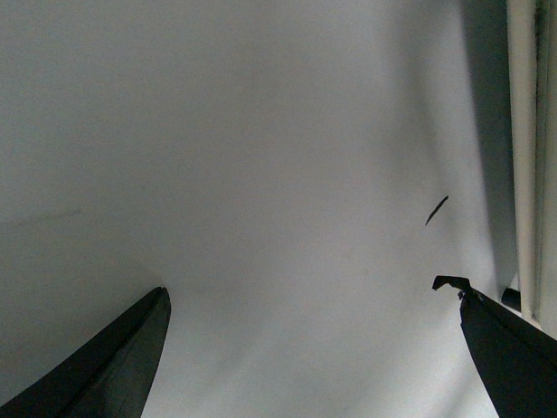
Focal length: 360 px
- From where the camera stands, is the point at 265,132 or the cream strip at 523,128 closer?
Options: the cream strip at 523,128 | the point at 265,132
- the point at 265,132
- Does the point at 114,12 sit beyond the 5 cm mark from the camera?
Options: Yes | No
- Yes
